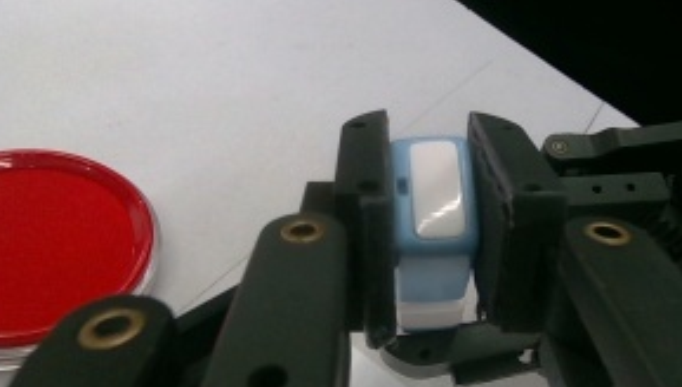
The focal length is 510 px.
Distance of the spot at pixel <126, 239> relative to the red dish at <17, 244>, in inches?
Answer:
1.2
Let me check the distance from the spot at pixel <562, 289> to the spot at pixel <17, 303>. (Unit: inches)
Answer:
6.2
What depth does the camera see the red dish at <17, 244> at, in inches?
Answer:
6.9
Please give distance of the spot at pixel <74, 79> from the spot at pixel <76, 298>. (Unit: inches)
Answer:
4.8
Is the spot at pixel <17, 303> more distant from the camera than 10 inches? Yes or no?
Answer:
no
